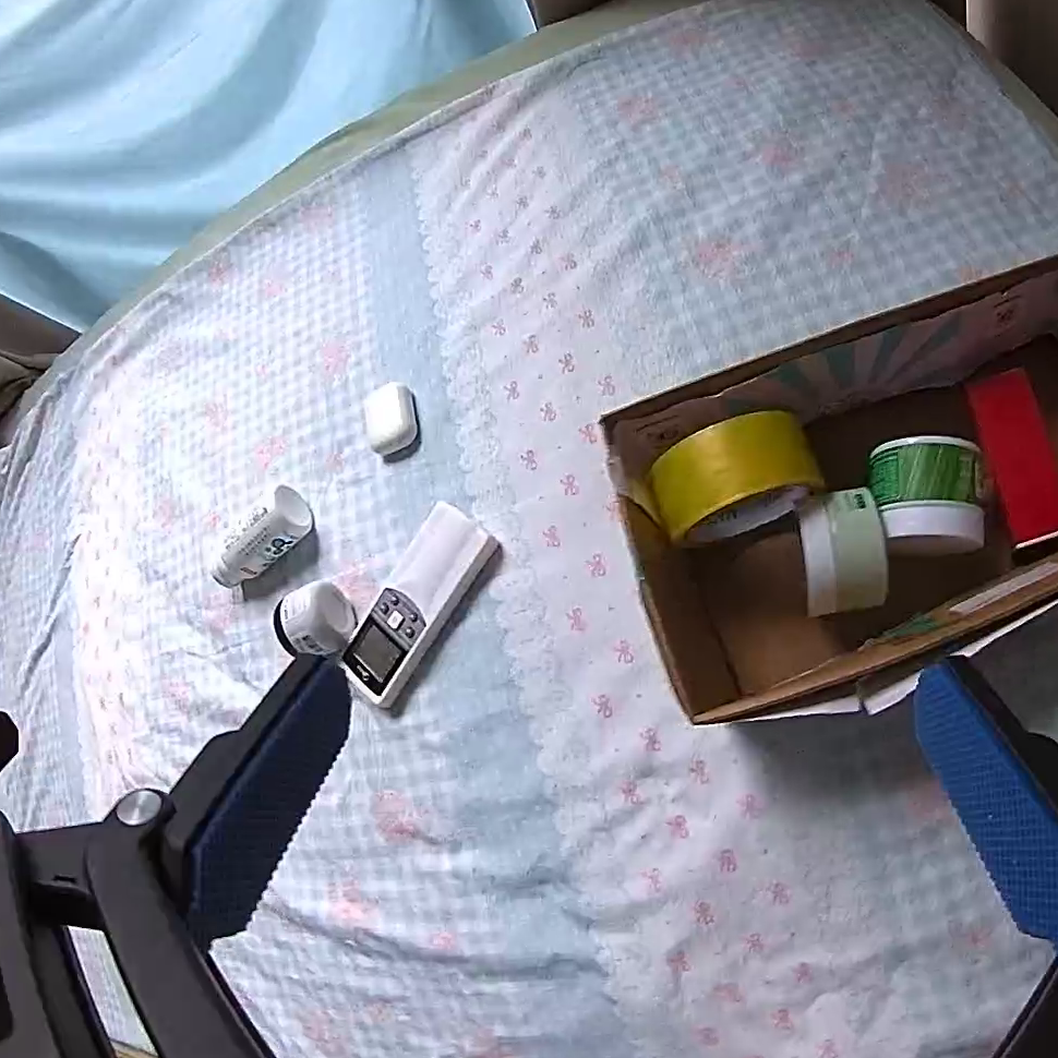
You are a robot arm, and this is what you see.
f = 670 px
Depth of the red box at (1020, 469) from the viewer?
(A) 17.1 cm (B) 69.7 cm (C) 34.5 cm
C

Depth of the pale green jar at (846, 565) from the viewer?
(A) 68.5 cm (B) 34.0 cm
B

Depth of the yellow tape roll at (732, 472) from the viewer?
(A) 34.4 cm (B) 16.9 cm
A

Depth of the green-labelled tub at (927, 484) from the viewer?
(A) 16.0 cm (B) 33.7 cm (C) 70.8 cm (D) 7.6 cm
B

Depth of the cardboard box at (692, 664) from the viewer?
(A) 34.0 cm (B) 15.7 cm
A

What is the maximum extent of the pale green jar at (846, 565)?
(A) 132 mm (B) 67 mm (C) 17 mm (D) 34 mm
B

